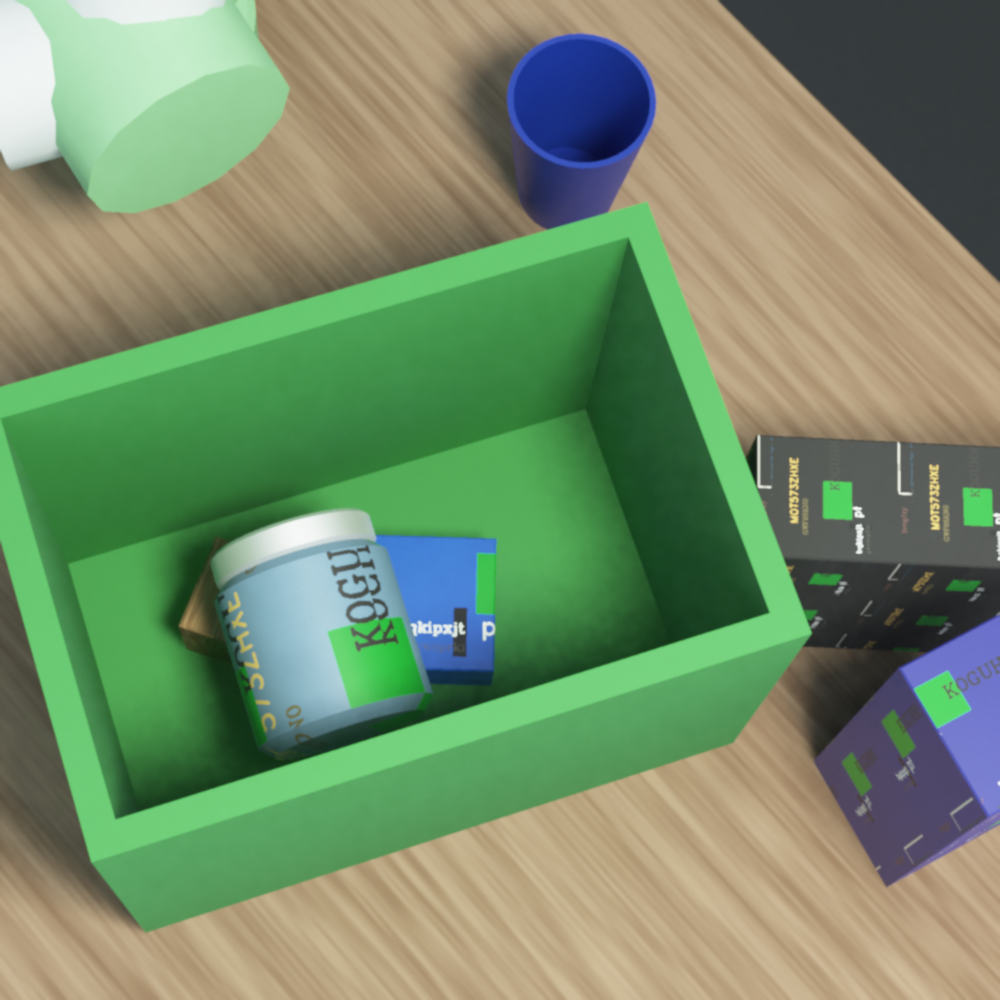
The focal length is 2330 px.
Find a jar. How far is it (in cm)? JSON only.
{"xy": [318, 634], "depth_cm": 102.5}
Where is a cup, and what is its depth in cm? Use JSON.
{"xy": [576, 122], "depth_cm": 121.9}
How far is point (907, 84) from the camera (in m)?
1.680
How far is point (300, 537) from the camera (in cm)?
103.8
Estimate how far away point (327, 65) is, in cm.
125.4
